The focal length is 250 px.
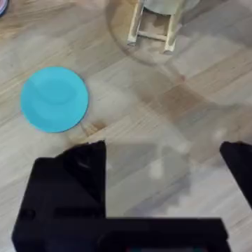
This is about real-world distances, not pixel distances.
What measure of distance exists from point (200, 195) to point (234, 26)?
0.315 metres

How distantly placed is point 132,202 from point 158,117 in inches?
5.92

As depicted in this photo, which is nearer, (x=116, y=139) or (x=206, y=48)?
(x=116, y=139)

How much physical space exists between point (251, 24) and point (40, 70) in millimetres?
397

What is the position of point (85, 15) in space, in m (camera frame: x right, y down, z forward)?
(-0.075, -0.202, 0.464)

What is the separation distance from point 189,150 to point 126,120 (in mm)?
119

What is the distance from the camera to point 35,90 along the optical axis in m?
0.427

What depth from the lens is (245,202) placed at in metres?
0.443

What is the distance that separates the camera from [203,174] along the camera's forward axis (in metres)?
0.442

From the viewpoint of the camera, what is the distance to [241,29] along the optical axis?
49.3 centimetres

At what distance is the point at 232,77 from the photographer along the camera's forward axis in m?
0.475

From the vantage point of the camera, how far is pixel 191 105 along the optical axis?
1.505 feet

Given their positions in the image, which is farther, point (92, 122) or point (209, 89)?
point (209, 89)

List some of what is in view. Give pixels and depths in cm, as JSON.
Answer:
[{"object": "teal plate", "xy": [55, 99], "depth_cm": 42.9}]

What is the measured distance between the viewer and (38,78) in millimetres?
430

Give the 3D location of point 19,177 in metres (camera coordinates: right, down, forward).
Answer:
(-0.175, 0.085, 0.407)

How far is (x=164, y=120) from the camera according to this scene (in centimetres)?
44.9
